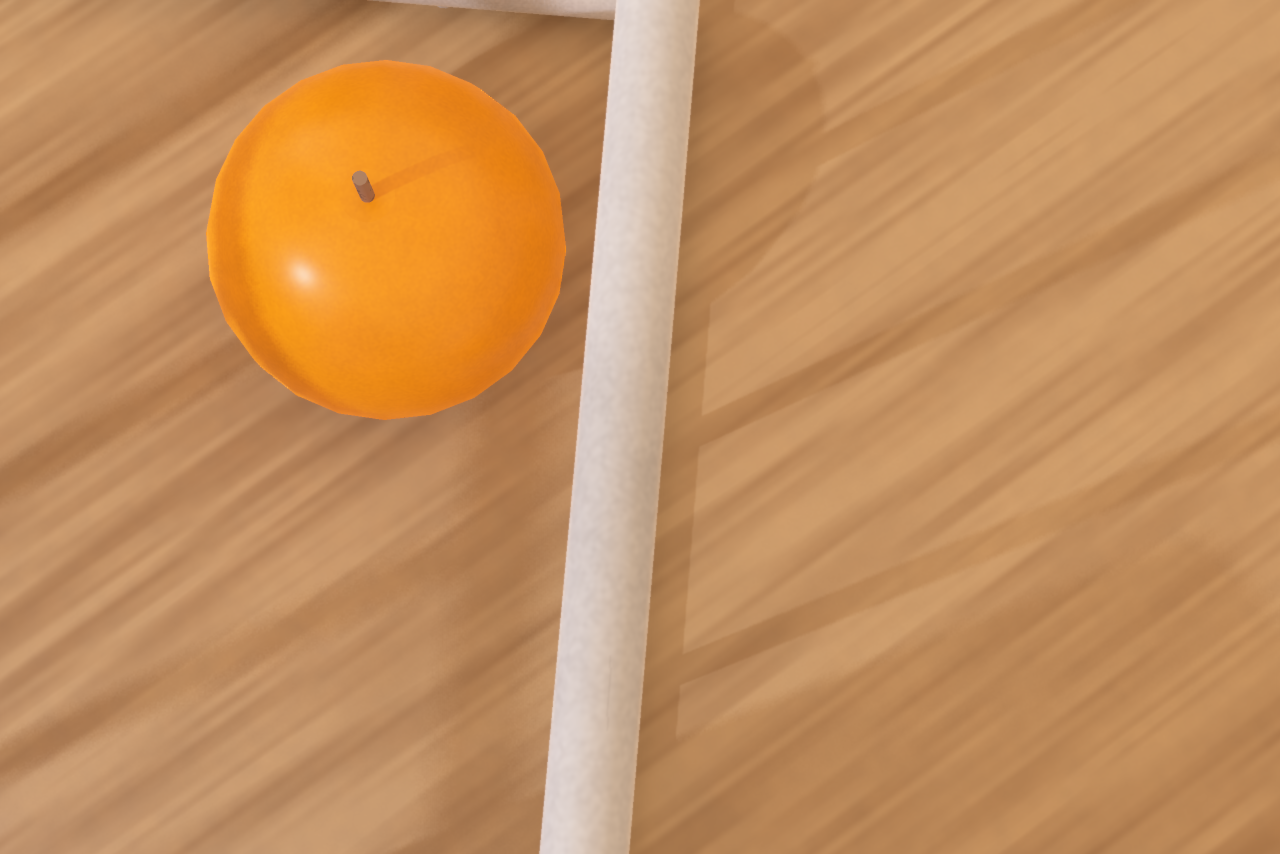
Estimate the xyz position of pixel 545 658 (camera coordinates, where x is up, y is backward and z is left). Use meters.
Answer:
(-0.044, -0.392, 0.018)

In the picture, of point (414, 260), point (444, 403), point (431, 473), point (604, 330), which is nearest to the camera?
point (604, 330)

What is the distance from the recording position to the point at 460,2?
0.41 meters

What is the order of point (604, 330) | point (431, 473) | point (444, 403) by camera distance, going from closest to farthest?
1. point (604, 330)
2. point (444, 403)
3. point (431, 473)

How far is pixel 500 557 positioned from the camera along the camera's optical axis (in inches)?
15.58

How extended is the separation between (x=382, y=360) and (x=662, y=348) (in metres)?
0.17

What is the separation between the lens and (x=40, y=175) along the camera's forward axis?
1.339 ft

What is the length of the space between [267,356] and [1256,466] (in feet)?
0.62

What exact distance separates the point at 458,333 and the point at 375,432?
2.10 inches

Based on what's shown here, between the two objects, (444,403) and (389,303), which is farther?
(444,403)

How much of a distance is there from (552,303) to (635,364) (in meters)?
0.19

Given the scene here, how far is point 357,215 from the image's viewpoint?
0.35 meters

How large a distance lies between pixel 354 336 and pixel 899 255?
0.12 meters

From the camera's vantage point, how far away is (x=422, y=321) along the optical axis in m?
0.35

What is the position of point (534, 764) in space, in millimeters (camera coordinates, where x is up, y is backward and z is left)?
(-64, -389, 20)

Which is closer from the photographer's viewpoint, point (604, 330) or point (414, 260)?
point (604, 330)

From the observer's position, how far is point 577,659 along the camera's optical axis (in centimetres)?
18.3

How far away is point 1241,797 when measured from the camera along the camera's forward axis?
389 mm

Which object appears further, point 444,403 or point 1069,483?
point 1069,483

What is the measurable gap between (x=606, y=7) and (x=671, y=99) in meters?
0.22

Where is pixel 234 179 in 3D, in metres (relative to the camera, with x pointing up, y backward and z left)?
(0.043, -0.357, 0.070)

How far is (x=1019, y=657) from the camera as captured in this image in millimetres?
393

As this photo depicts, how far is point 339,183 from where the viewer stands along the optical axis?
1.137 feet
